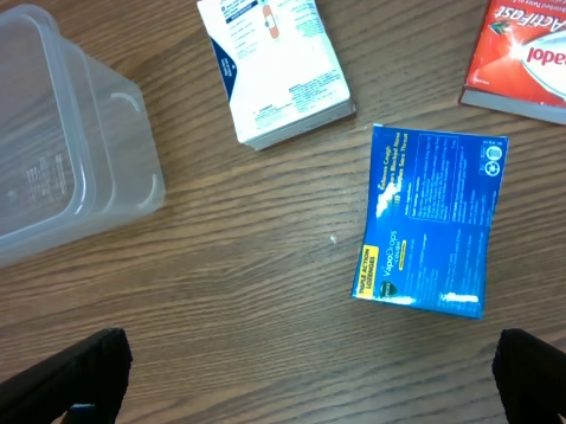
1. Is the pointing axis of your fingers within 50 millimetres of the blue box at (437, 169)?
no
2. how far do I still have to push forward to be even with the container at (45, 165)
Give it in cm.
25
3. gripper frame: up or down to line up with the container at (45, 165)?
down
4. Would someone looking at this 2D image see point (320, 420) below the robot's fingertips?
yes
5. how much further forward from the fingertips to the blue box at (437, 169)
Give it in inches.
6
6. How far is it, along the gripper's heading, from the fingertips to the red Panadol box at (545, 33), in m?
0.18
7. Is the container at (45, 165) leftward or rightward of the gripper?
left
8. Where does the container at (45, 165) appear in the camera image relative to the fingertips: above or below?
above
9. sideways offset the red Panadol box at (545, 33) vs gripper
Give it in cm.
14 right
